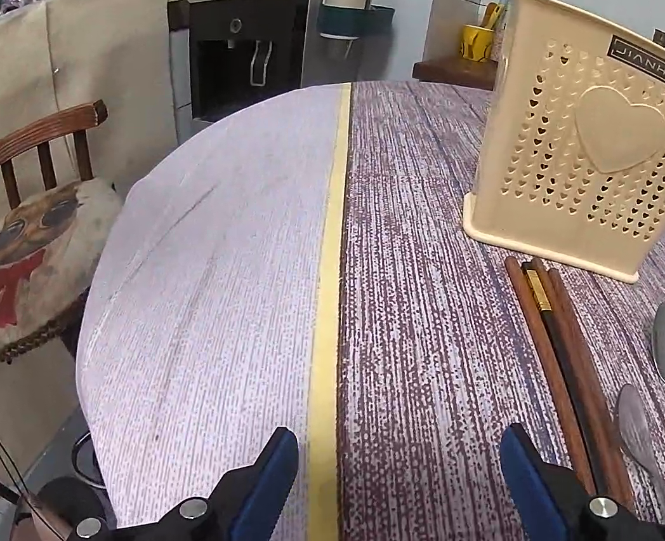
**Is the surface at (290,77) located more distant from the camera compared to the surface at (93,266)? Write 1 for yes and 0 for no.**
1

**depth of the surface at (377,106)
I need it in cm.**
42.6 centimetres

**From where this photo was taken, how far away is the surface at (491,465) in cm?**
12.2 centimetres

**Tell me how far into the scene the surface at (197,162) sits, measured from the camera. I need it in cm.**
30.6 centimetres

**I'd like the distance from the camera to the surface at (381,531). I need it in cm.**
10.5 centimetres

